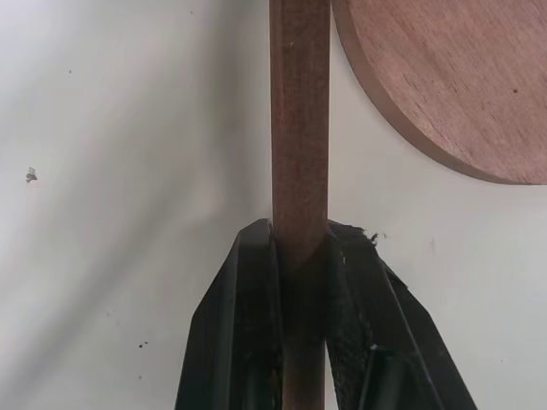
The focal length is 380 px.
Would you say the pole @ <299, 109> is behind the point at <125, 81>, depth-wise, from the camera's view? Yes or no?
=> no
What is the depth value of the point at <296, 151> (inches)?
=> 3.2 in
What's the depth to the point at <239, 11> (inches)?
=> 4.7 in
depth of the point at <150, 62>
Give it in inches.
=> 4.6 in
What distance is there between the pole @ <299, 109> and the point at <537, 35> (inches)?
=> 4.0 in
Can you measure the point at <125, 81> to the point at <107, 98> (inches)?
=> 0.3 in
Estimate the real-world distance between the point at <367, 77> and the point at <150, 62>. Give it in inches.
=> 2.7 in
